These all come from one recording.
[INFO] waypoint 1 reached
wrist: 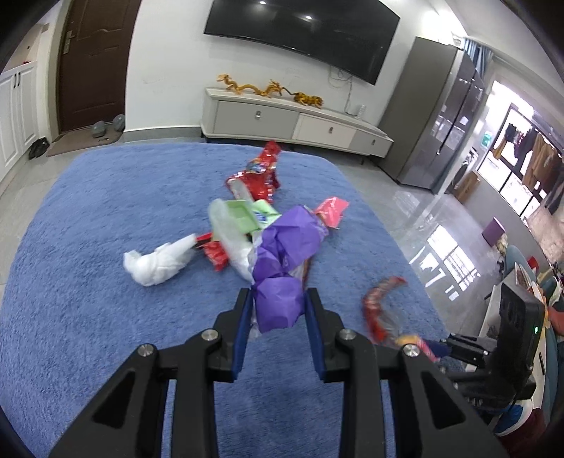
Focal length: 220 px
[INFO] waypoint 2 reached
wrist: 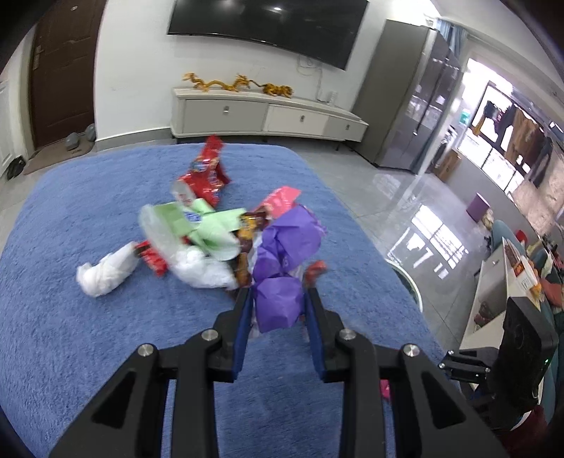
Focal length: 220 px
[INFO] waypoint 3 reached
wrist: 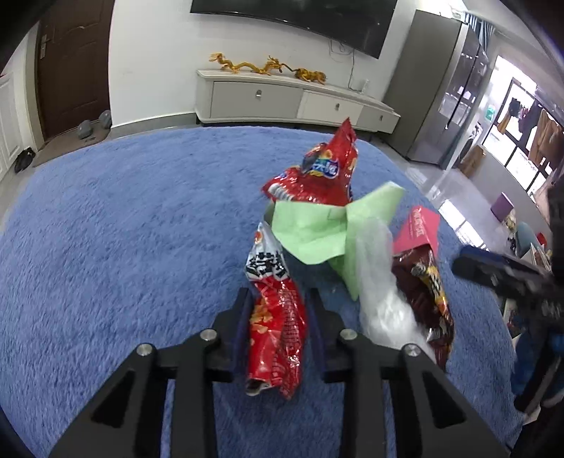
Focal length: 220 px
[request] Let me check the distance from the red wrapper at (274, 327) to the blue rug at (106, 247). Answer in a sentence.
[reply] The segment joining the red wrapper at (274, 327) and the blue rug at (106, 247) has a length of 0.14 m.
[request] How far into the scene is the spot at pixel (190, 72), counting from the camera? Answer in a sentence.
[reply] The distance between the camera and the spot at pixel (190, 72) comes out to 0.99 m.
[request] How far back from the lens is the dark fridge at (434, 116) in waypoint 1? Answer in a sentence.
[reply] The dark fridge at (434, 116) in waypoint 1 appears at a camera distance of 1.42 m.
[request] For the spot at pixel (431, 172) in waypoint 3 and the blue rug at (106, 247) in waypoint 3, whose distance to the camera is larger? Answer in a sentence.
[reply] Of the spot at pixel (431, 172) in waypoint 3 and the blue rug at (106, 247) in waypoint 3, the one with the larger depth is the spot at pixel (431, 172) in waypoint 3.
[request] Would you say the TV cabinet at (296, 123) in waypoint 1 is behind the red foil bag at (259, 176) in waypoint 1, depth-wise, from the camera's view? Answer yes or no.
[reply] Yes
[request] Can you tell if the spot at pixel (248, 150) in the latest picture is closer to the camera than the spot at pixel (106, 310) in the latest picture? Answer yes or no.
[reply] No
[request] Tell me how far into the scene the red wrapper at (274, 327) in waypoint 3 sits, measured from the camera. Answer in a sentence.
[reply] The distance from the camera to the red wrapper at (274, 327) in waypoint 3 is 0.10 m.
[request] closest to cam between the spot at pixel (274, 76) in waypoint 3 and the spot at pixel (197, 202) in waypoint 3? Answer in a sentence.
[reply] Measured from the camera, the closer of the spot at pixel (274, 76) in waypoint 3 and the spot at pixel (197, 202) in waypoint 3 is the spot at pixel (197, 202) in waypoint 3.
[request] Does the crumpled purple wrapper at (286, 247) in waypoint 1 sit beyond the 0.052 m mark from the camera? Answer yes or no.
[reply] Yes
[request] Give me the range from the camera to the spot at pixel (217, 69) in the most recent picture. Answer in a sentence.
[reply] The spot at pixel (217, 69) in the most recent picture lies at roughly 1.01 m from the camera.
